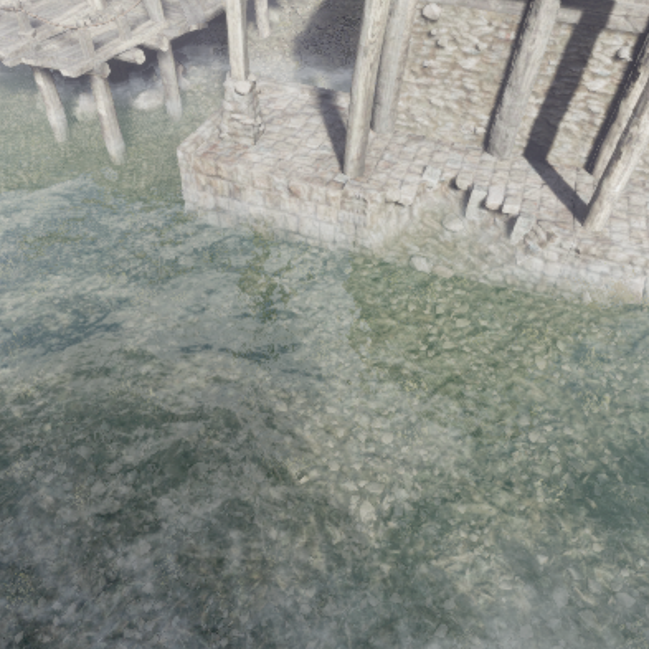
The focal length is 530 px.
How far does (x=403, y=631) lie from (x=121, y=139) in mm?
12753

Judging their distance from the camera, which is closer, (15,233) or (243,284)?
(243,284)

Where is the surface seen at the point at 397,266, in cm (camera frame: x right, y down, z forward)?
(150, -119, 1102)

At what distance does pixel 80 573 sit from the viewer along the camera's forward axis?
263 inches

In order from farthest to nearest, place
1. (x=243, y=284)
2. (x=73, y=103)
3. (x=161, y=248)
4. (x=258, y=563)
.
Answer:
(x=73, y=103)
(x=161, y=248)
(x=243, y=284)
(x=258, y=563)

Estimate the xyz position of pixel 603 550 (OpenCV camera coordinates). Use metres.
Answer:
(3.74, 3.04, 7.06)

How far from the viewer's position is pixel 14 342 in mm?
9558

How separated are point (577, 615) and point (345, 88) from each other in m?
14.2

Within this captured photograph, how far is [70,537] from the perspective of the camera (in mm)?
7018

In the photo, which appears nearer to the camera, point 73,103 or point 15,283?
point 15,283

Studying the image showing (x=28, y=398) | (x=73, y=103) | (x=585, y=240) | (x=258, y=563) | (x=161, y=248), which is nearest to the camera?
(x=258, y=563)

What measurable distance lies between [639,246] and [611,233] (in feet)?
1.90

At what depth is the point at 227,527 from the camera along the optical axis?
23.6ft

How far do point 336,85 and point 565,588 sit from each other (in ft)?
46.4

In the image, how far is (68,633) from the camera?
20.2ft

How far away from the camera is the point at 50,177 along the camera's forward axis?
13.4m

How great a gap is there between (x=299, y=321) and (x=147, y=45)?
8.81 meters

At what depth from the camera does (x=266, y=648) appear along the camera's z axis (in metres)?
6.12

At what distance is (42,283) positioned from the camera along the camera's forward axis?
1067 cm

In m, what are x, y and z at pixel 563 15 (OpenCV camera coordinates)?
(4.29, -5.53, 9.75)

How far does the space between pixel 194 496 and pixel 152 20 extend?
12.1 meters

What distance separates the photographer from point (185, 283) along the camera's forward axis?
10.7 metres

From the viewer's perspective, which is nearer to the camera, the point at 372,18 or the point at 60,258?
the point at 372,18
